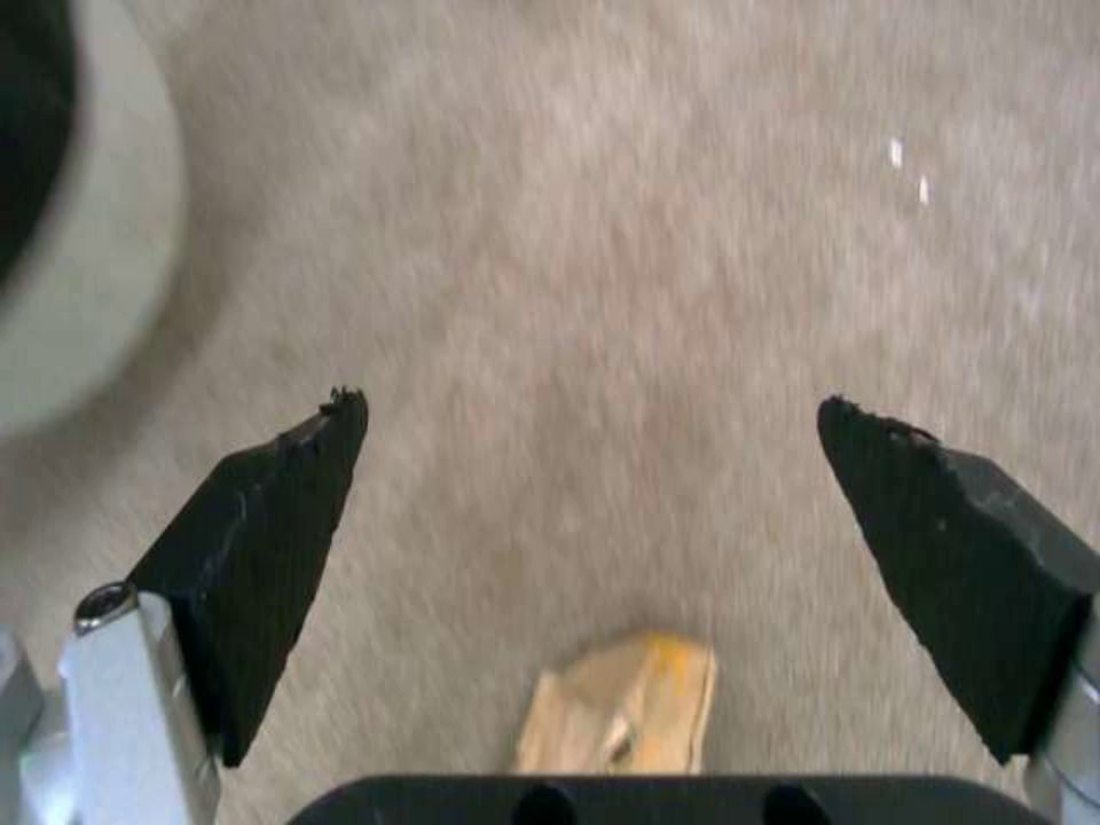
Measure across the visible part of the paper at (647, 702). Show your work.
Real span ≈ 9.1 cm
Edge pixels: (531, 702), (713, 702)
Apparent span = 713 − 531 = 182 px
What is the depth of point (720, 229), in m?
0.386
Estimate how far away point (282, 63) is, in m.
0.452
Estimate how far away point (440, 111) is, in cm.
43.0
